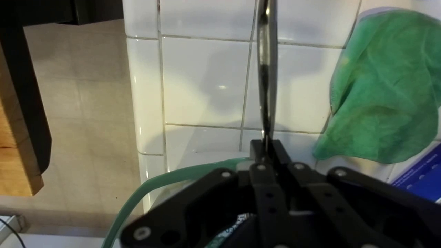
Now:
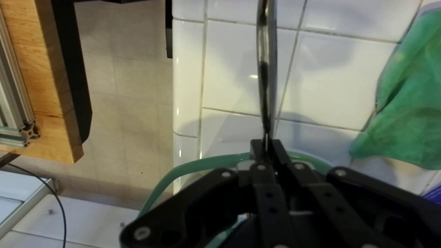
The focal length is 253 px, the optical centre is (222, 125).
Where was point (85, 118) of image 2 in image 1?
[43, 146]
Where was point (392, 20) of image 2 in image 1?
[335, 28]
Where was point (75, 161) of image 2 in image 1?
[34, 193]
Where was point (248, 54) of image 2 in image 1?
[206, 67]
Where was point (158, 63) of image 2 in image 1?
[125, 83]
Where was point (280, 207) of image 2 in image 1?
on the gripper
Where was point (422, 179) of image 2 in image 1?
[383, 173]
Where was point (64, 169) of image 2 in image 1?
[29, 204]
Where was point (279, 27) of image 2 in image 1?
[232, 40]
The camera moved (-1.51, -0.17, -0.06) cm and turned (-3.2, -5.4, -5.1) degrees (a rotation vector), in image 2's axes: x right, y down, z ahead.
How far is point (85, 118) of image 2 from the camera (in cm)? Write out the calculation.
In image 1: (43, 146)
Lens distortion: small
Without the rotation = (43, 146) rotated by (3.2, 5.4, 5.1) degrees = (76, 117)
Shift in x = 76 - 85 = -9 px, too small to triangulate
Depth ≈ 48.7 cm
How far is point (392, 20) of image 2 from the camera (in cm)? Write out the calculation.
In image 1: (335, 28)
Lens distortion: small
Without the rotation = (335, 28) rotated by (3.2, 5.4, 5.1) degrees = (378, 18)
Shift in x = 378 - 392 = -14 px
Pixels from centre = 378 - 222 = 156 px
Depth = (focal length · move right - pixels from centre · move ahead) / shift = (253 · (-1.51) - 156 · (-0.06)) / (-14) = (-382.03 - (-9.36)) / (-14) = -372.67 / (-14) = 26.6 cm
